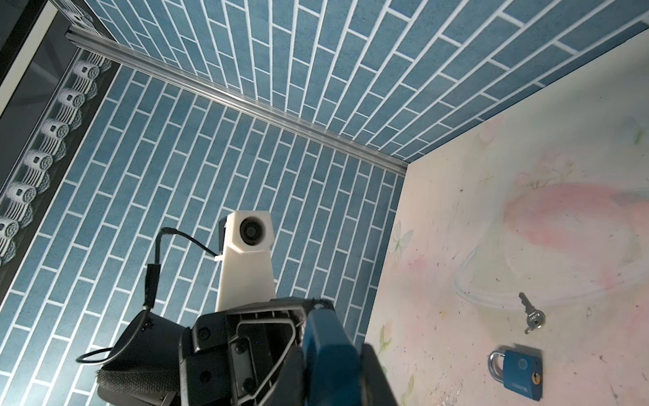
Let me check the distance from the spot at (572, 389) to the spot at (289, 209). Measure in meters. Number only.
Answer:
0.630
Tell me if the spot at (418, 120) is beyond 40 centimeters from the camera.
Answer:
yep
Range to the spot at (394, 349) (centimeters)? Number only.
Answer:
55.9
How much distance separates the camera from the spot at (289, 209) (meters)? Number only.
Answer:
0.769
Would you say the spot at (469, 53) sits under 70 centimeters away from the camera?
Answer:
yep
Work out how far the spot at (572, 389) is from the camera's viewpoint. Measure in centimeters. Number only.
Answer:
24.9
